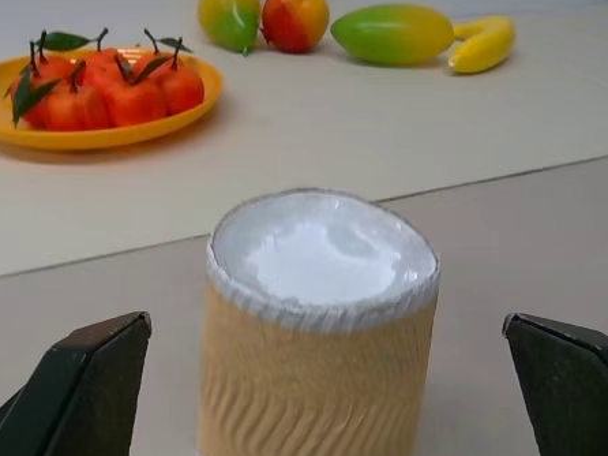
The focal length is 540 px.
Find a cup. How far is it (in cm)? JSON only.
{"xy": [322, 296], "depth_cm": 10.9}
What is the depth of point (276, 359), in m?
0.116
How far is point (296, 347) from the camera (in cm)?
11.3
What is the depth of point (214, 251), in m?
0.123
